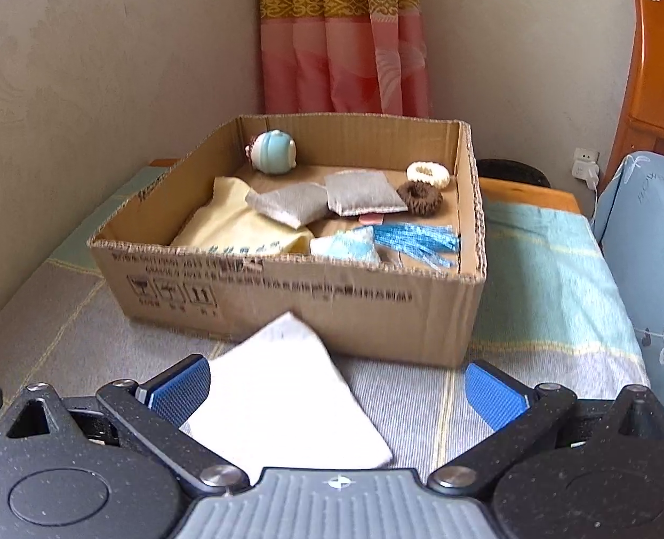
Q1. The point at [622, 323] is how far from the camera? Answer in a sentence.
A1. The camera sees the point at [622, 323] at a depth of 9.8 in.

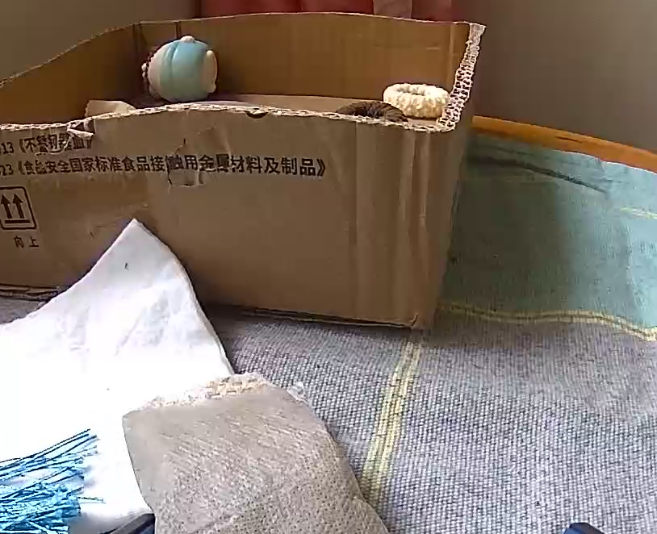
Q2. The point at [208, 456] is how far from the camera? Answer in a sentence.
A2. The camera sees the point at [208, 456] at a depth of 5.6 in.

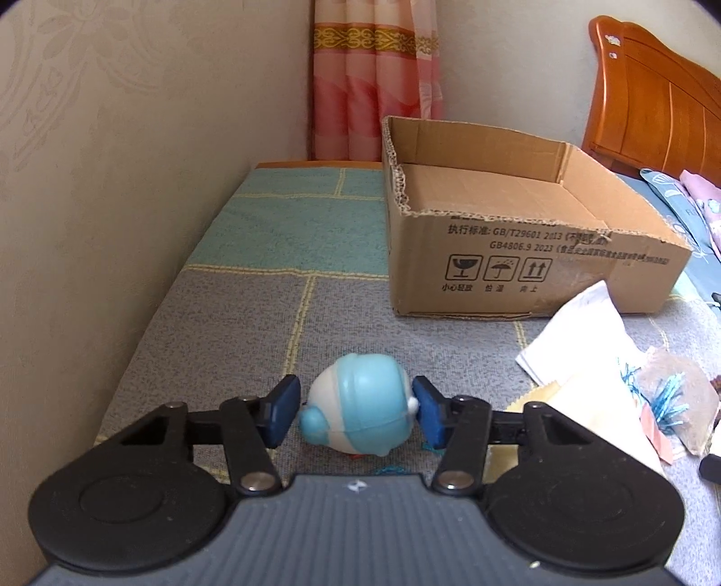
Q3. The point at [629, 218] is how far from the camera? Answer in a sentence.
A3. The camera sees the point at [629, 218] at a depth of 9.7 in.

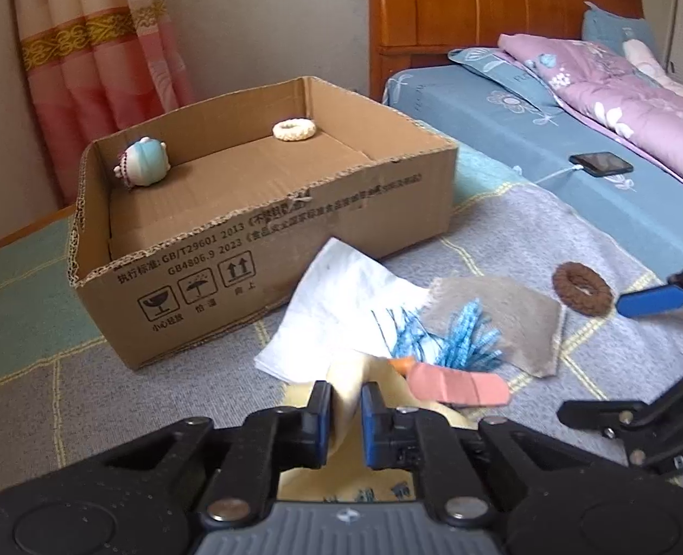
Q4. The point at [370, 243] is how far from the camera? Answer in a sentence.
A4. The camera sees the point at [370, 243] at a depth of 10.4 in.

